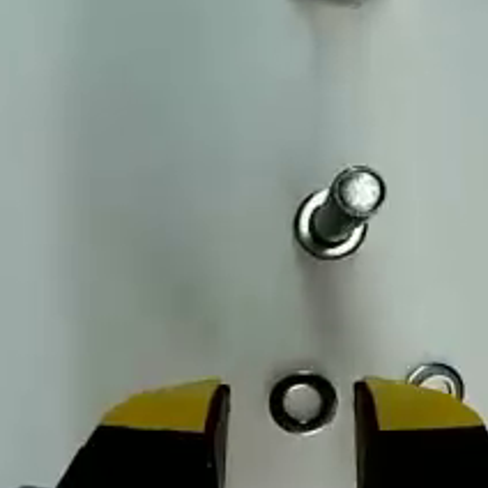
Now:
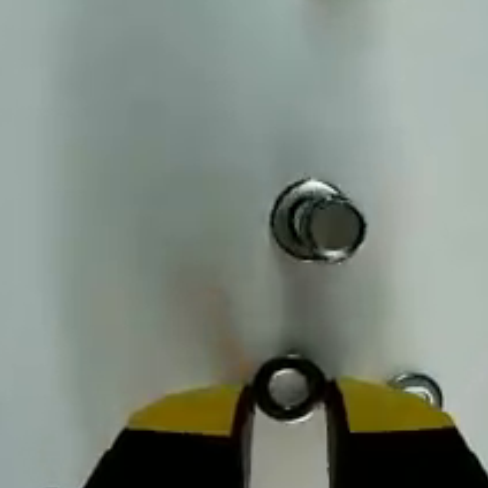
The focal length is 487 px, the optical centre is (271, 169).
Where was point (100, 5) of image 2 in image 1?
[120, 48]
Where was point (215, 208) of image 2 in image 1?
[232, 227]
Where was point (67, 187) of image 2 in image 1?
[93, 212]
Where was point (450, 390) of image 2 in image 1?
[460, 388]
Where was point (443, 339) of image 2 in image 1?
[450, 339]
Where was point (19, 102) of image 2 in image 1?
[46, 136]
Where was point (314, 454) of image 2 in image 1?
[334, 459]
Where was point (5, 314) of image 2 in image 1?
[31, 335]
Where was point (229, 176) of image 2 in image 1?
[244, 197]
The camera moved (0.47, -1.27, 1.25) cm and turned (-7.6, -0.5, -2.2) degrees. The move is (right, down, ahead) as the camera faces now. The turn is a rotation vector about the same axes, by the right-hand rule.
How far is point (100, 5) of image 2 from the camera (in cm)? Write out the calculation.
In image 1: (120, 48)
Lens distortion: too large to triangulate
Depth ≈ 13.5 cm
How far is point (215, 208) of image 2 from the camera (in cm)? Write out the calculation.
In image 1: (232, 227)
Lens distortion: small
Corrected for the turn = (232, 227) rotated by (7.6, 0.5, 2.2) degrees = (236, 161)
Parallax in y = 161 - 208 = -47 px
Pixels from centre = 161 - 169 = -8 px
Depth = (focal length · move down - pixels from centre · move ahead) / parallax = (487 · (-1.27) - (-8) · 1.25) / (-47) = (-618.49 - (-10)) / (-47) = -608.49 / (-47) = 12.9 cm
